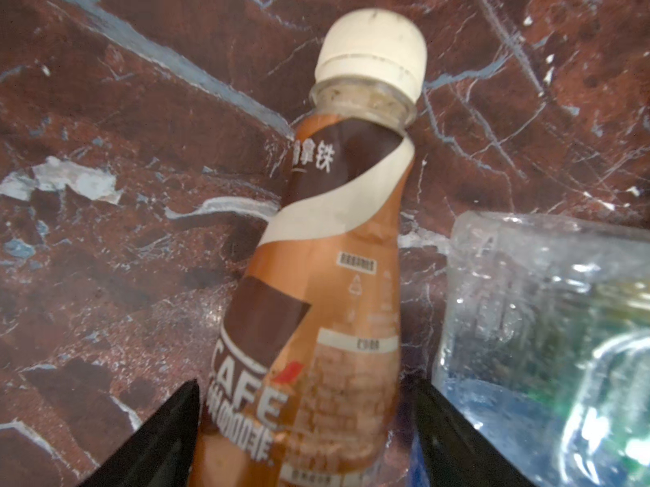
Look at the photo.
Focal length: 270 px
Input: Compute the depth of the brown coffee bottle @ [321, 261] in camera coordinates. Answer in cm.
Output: 6.9 centimetres
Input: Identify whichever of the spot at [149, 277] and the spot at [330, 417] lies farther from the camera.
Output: the spot at [149, 277]
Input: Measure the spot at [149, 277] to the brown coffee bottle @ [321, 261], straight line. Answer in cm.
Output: 8.4 centimetres
